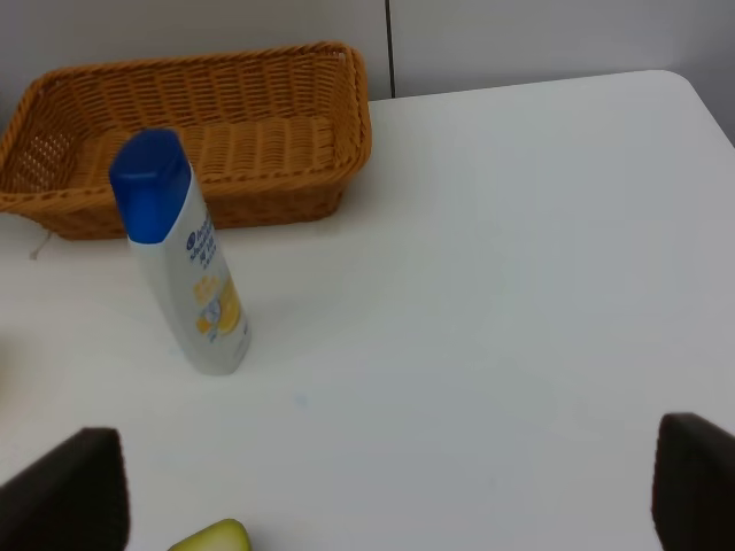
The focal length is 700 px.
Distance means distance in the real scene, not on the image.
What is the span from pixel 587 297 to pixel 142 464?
1.042 ft

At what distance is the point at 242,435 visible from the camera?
1.454 ft

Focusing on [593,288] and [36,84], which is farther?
[36,84]

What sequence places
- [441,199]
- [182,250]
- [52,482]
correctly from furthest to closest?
[441,199]
[182,250]
[52,482]

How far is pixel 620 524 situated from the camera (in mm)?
385

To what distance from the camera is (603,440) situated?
1.378ft

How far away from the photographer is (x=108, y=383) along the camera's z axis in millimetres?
481

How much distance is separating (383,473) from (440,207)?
246mm

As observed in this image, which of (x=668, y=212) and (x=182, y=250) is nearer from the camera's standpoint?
(x=182, y=250)

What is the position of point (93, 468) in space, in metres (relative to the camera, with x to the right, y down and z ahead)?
(-0.040, 0.028, 0.102)

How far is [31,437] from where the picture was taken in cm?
45.6

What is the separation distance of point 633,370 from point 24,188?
1.586ft

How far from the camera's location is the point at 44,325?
525 millimetres

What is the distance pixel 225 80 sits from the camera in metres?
0.665

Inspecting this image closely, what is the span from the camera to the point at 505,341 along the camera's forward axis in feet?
1.566

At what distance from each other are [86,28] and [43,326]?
30.8cm

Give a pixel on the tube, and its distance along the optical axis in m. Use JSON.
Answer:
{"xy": [184, 254], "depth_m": 0.388}

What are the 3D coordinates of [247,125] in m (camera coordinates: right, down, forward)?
(-0.120, -0.148, 0.683)
